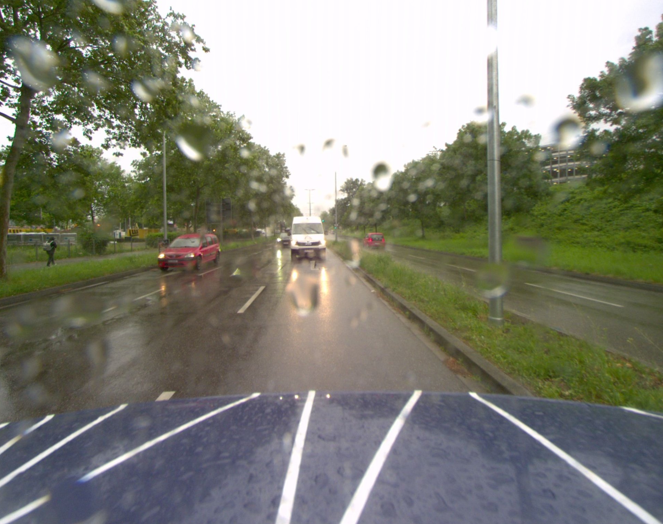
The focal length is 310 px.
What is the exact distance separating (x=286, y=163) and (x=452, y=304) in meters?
45.5

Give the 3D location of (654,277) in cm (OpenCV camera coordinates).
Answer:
(989, 42, 1044)

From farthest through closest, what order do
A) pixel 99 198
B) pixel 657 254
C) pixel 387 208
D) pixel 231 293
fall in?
pixel 387 208
pixel 657 254
pixel 99 198
pixel 231 293

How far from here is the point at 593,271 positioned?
1199 centimetres

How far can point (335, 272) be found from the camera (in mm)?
12411

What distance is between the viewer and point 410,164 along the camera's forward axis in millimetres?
38120

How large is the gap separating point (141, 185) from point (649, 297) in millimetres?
27739

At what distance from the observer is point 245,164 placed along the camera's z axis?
72.5 ft

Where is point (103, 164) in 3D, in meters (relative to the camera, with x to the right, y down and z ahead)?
(-30.42, -12.91, 38.82)

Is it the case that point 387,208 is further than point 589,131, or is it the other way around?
point 387,208

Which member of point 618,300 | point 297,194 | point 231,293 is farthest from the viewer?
point 297,194

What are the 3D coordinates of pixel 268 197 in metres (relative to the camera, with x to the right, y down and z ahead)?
(-9.34, -9.38, 44.13)

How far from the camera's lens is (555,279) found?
536 inches

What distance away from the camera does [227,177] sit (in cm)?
2330

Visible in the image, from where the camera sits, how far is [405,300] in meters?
6.62

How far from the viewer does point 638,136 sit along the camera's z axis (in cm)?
997

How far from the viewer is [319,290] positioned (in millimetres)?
8806

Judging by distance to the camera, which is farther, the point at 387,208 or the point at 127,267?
the point at 387,208

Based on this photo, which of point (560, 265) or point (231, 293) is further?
point (560, 265)

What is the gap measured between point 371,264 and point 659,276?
869cm

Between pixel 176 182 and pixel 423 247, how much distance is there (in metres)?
21.1

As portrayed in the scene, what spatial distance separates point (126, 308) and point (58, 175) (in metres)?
8.15

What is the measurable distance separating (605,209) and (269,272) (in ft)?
83.9
